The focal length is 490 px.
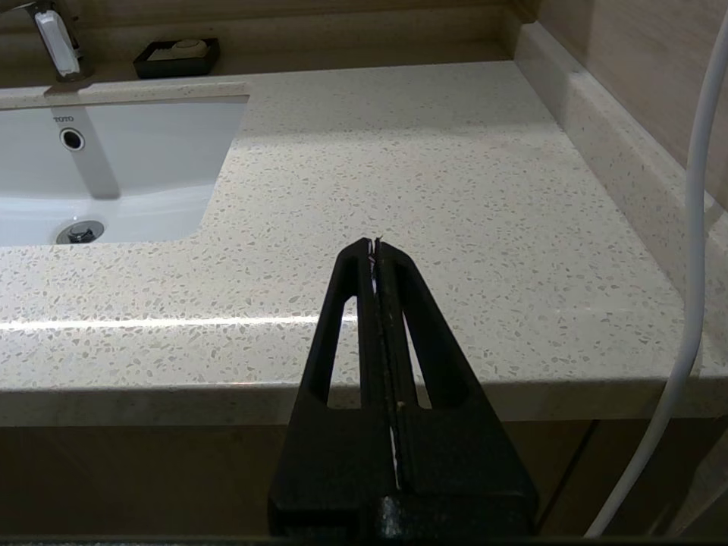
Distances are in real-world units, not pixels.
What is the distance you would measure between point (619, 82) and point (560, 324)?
0.669ft

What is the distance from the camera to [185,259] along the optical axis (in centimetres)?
31.5

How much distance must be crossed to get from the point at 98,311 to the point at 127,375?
6.1cm

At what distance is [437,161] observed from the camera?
38.9 centimetres

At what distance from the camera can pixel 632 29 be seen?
1.113ft

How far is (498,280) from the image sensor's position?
28.5 cm

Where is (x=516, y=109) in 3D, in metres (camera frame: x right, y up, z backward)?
(0.137, 0.148, -0.449)

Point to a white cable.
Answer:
(691, 265)

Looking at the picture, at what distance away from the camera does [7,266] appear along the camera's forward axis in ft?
1.047

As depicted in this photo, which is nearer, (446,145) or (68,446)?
(68,446)

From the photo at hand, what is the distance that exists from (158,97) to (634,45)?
0.476 meters

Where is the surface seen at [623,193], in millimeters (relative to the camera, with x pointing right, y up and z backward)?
(167, 51, -323)

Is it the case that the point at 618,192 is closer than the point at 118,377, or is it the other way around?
the point at 118,377

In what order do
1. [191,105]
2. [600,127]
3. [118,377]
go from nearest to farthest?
[118,377] → [600,127] → [191,105]

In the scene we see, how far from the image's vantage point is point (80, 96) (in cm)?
55.9

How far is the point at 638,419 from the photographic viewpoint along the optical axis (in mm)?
261

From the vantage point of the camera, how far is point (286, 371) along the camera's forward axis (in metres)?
0.242

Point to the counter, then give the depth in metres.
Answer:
(426, 189), 0.359 metres

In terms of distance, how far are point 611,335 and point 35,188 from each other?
67.9 centimetres
